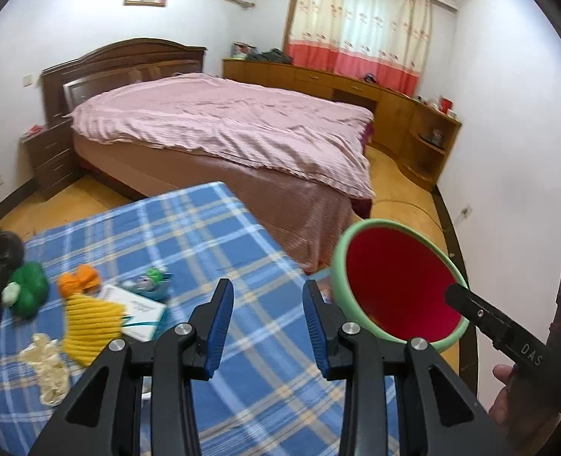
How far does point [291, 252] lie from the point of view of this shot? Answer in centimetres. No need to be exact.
82 cm from the camera.
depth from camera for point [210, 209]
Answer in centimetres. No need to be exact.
Maybe 38 cm.
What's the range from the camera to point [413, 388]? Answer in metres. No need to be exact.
About 0.05 m from the camera.
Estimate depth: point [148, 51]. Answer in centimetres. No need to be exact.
Somewhere near 153 cm.
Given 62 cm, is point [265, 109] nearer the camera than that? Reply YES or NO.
NO.
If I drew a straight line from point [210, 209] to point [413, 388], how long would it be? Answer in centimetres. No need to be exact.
roughly 38 cm
